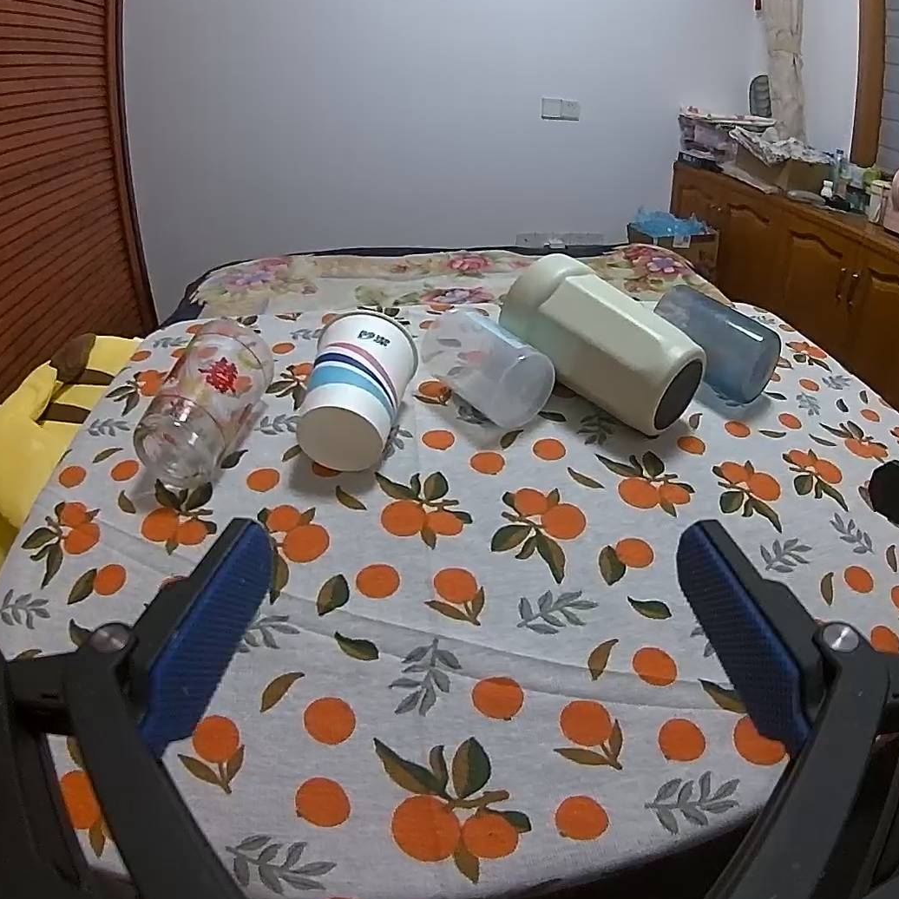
> Width of the white paper cup near (368,358) please.
[A] 10.6cm
[B] 5.4cm
[C] 20.8cm
[D] 2.8cm
B
> What distance is the white paper cup near (368,358) from the camera at?
[A] 30.8cm
[B] 52.7cm
[C] 18.0cm
A
